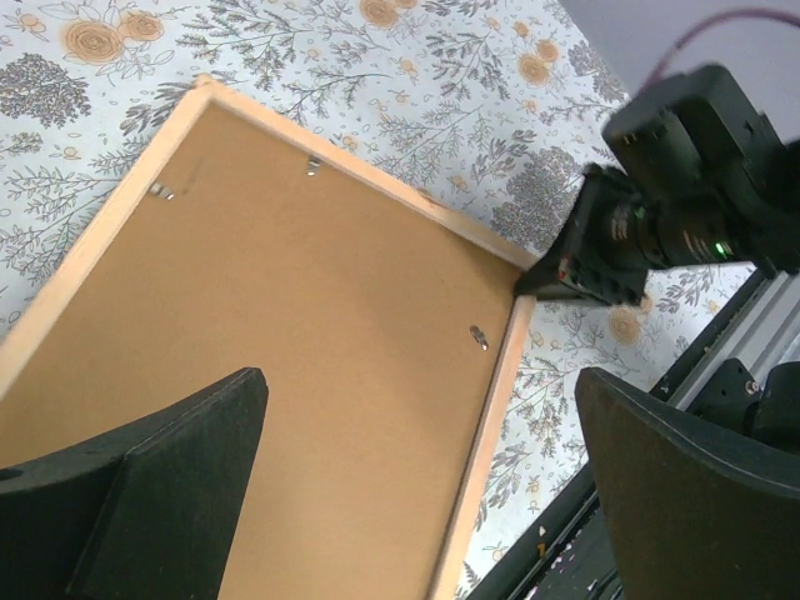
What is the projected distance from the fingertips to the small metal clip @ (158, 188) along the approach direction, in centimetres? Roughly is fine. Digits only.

25

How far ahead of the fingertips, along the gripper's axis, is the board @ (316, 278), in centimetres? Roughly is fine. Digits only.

21

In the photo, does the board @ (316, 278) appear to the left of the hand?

yes

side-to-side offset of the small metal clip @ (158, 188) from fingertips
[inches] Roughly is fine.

8 left

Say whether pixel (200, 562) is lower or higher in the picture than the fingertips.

lower

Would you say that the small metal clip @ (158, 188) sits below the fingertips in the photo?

no

